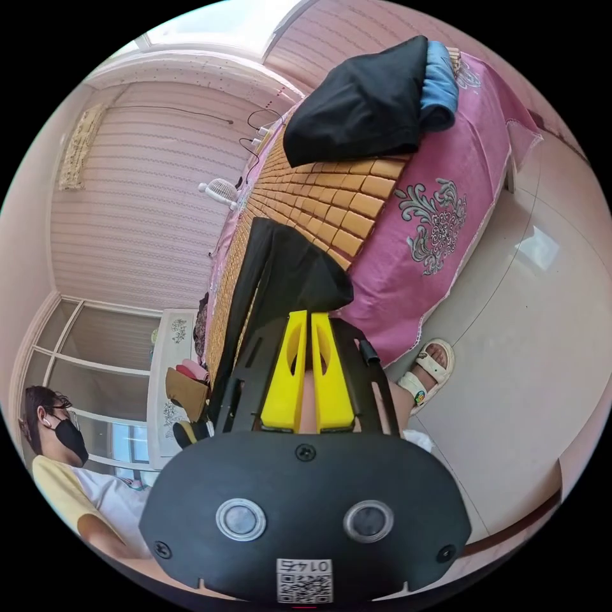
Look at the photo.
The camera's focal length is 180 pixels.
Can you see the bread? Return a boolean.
false
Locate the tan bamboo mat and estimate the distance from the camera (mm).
(344,197), 265 mm
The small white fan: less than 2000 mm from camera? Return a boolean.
true
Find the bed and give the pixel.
(440,191)
